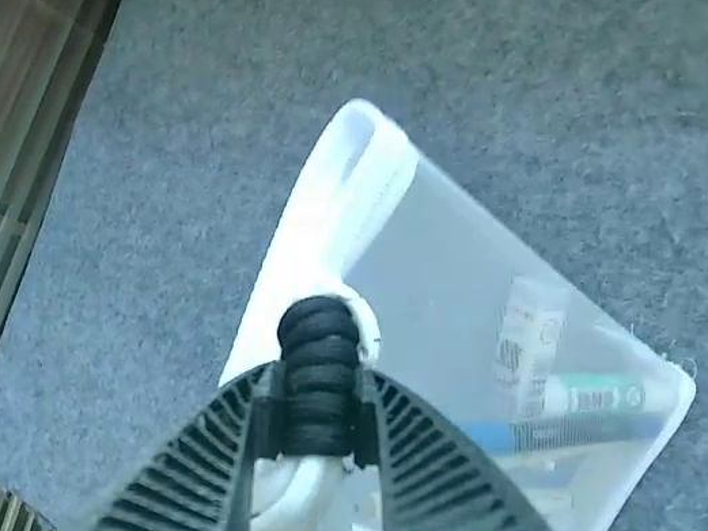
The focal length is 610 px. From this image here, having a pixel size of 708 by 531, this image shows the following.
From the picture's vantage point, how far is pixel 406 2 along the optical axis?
41.2 centimetres

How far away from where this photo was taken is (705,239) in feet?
0.955

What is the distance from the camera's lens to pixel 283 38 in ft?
1.524

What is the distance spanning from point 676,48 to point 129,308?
41.5 centimetres

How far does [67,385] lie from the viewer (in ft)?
1.685

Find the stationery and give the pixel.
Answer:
[572,397]

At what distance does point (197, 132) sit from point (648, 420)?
38.1 centimetres

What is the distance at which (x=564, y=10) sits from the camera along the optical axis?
353mm

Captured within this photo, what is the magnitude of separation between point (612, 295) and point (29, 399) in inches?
18.91

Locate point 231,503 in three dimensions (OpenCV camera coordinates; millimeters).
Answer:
(-18, 35, 91)

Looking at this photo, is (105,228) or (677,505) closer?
(677,505)

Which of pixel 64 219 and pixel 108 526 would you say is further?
pixel 64 219

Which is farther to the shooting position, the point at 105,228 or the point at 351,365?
the point at 105,228

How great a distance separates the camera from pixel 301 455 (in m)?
0.123

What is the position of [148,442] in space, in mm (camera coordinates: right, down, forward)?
(-150, 129, 452)

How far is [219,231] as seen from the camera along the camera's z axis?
1.503ft

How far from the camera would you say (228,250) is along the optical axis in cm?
45.0

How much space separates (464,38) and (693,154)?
0.155 metres
